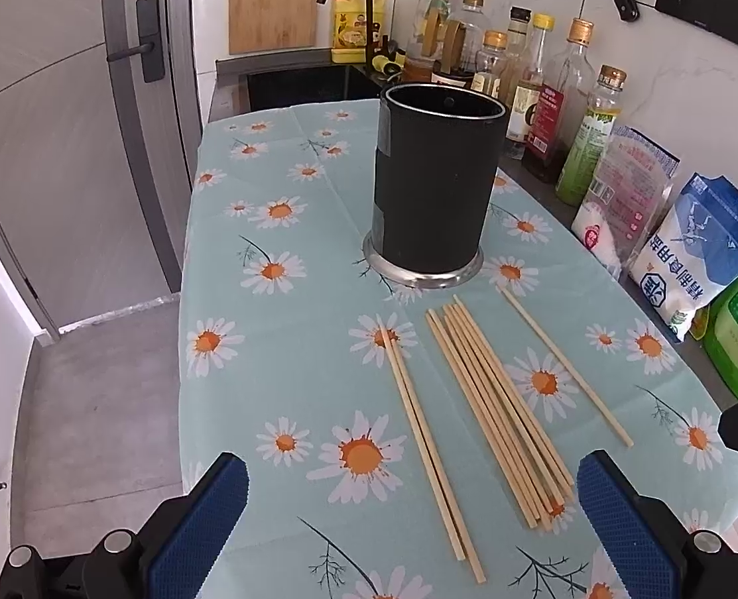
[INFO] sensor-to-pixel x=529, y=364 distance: 31.3 centimetres.
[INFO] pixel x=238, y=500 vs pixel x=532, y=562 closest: Pixel x=238, y=500.
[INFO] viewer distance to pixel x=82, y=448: 111.1 centimetres.
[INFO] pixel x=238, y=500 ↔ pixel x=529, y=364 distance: 27.2 centimetres.
